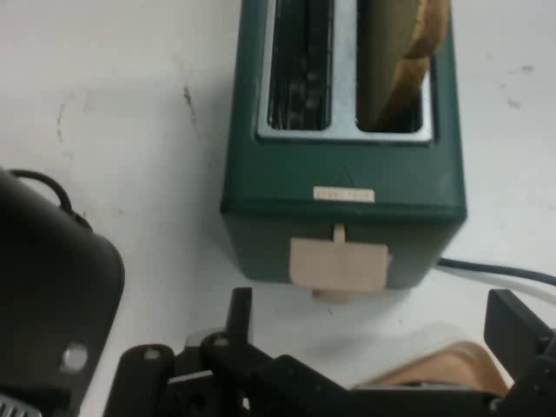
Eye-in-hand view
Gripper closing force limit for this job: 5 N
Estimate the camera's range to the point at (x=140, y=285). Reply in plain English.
Depth: 16.5 inches.
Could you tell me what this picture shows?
A green toaster with bread in one of its slots sits on a scuffed white surface, with black gripper parts in the foreground.
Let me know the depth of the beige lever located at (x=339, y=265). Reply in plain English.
11.1 inches.
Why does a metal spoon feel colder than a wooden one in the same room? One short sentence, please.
Metal conducts heat away from your hand faster than wood does.
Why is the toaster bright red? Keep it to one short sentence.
The toaster is actually dark green, not red.
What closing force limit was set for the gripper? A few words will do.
5 N
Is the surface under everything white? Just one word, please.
Yes
